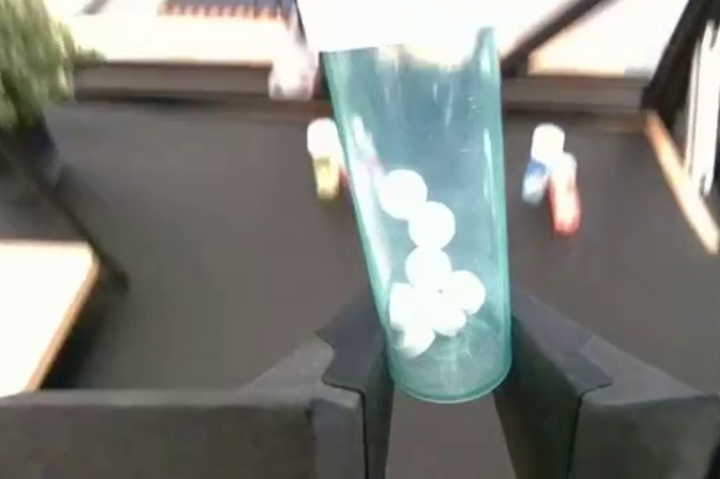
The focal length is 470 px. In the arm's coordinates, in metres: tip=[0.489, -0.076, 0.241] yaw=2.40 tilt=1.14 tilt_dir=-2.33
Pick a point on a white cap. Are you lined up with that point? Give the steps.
White cap: at (546, 145)
Going straight down, the gripper lands at: (437, 302)
Error right in the picture ≈ 0.134 m
Error up in the picture ≈ 0.288 m
Picture right, in the arm's axes = (cos(yaw), sin(yaw)) = (cos(2.40), sin(2.40)) = (-0.737, 0.675)
Picture up, in the arm's axes = (-sin(yaw), cos(yaw)) = (-0.675, -0.737)
Move = error right × picture right + error up × picture up = 0.134 × (-0.737, 0.675) + 0.288 × (-0.675, -0.737) = (-0.293, -0.122) m
New position = tip + move = (0.489, -0.076) + (-0.293, -0.122) = (0.196, -0.198) m
Distance to move = √((-0.293)² + (-0.122)²) = 0.317 m
Lined up (within 0.02 m)? 0.317 ≥ 0.02, so no
